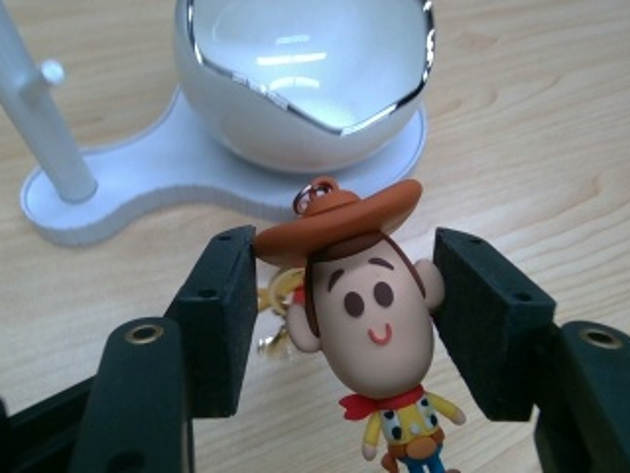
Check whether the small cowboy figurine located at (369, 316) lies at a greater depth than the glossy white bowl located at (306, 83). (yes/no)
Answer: no
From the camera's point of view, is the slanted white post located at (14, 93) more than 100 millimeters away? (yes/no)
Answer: yes
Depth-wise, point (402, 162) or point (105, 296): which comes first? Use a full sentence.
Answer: Checking point (402, 162) against point (105, 296), the one with less depth is point (105, 296).
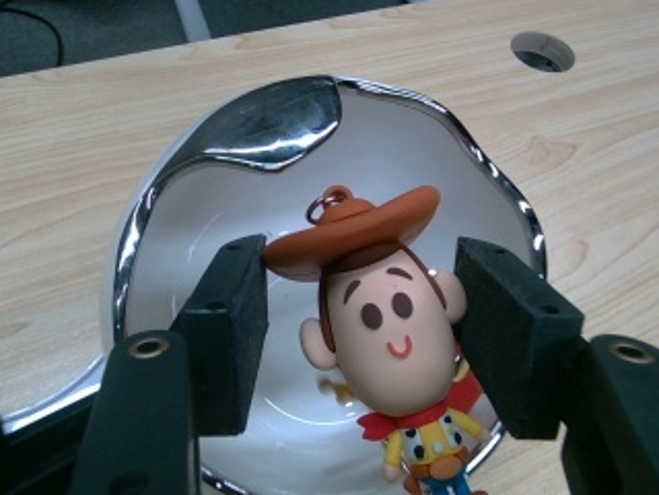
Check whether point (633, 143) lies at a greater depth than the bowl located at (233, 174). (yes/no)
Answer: yes
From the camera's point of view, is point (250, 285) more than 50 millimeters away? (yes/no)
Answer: yes
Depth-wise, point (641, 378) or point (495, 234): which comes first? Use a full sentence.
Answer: Checking point (641, 378) against point (495, 234), the one with less depth is point (641, 378).
